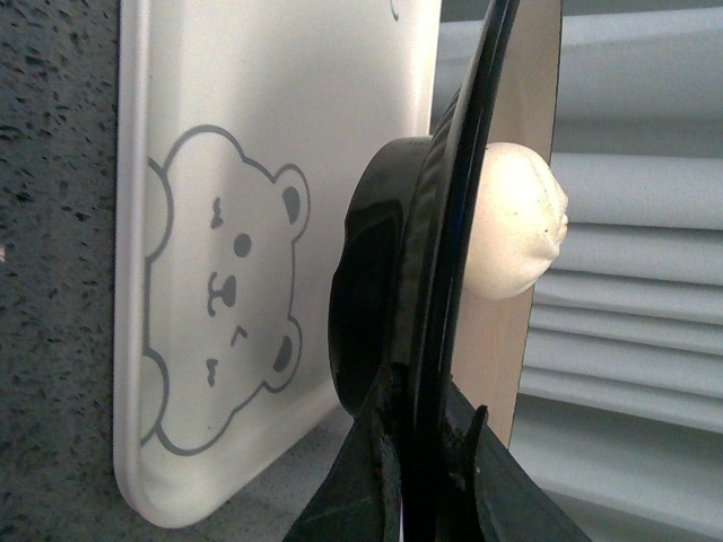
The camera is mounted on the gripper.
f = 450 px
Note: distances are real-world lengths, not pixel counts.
Euclidean distance the spot at pixel [214, 523] to the spot at pixel [199, 220] ... 4.6 in
depth reading for the spot at pixel [199, 220] ... 5.6 in
the spot at pixel [114, 89] z distance from camera ... 4.5 in
the spot at pixel [517, 369] camera distance ... 9.6 in
sensor-to-spot at pixel [214, 523] distance ... 6.8 in
range to the spot at pixel [199, 219] ... 5.6 in
the spot at pixel [487, 334] range from camera ... 8.9 in
the spot at pixel [598, 54] z distance from camera ... 13.1 in
